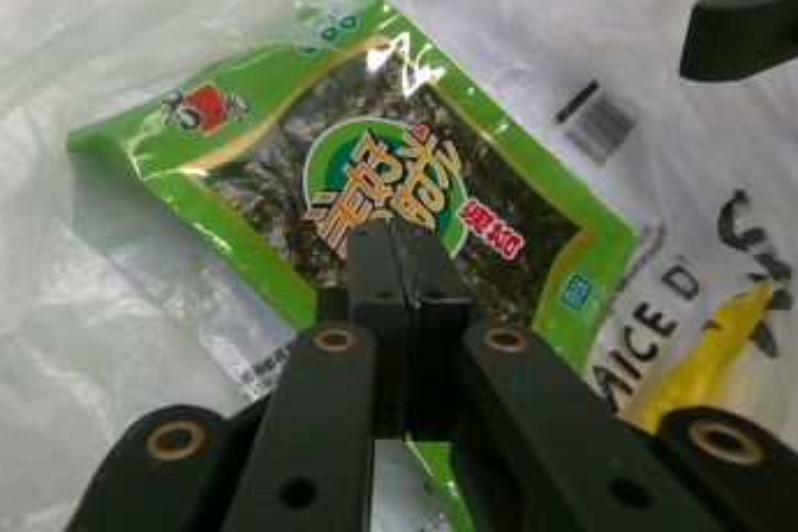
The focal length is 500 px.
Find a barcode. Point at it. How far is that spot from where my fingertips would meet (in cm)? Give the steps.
Where the fingertips would meet: at (383, 282), depth ≈ 11.2 cm
Barcode: at (597, 123), depth ≈ 20.3 cm
Forward = object depth - fingertip depth = 20.3 - 11.2 = 9.1 cm
Right of the fingertips ≈ 9.7 cm
Down from the fingertips ≈ -5.9 cm
Straight-line distance = sqrt(forward^2 + right^2 + down^2) = sqrt(9.1^2 + 9.7^2 + (-5.9)^2) = 14.6 cm
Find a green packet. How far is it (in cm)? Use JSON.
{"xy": [318, 137], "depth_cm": 14.1}
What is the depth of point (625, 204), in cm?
19.1
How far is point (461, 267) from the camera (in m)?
0.139
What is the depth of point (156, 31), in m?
0.166
